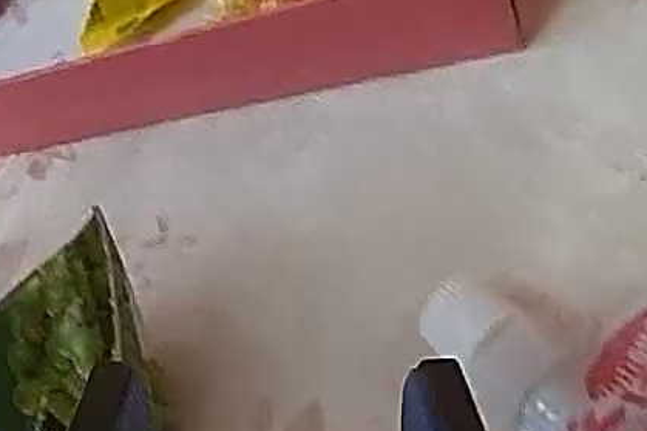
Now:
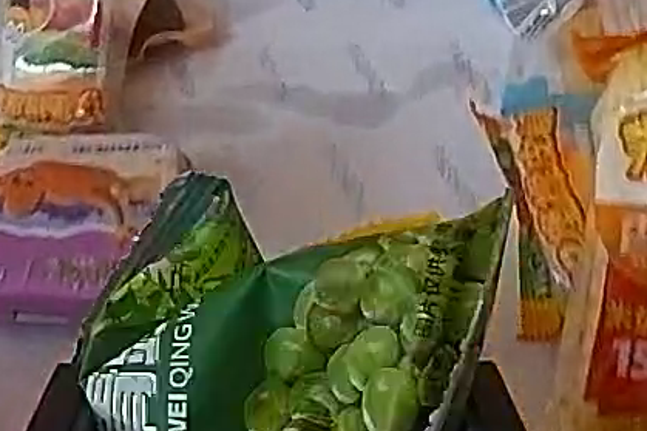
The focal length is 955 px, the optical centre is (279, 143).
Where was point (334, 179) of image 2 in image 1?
out of view
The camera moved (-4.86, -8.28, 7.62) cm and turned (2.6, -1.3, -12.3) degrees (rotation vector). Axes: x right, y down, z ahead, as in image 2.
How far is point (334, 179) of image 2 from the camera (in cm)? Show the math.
In image 1: out of view, so can't triangulate
Estimated depth ≈ 23.1 cm
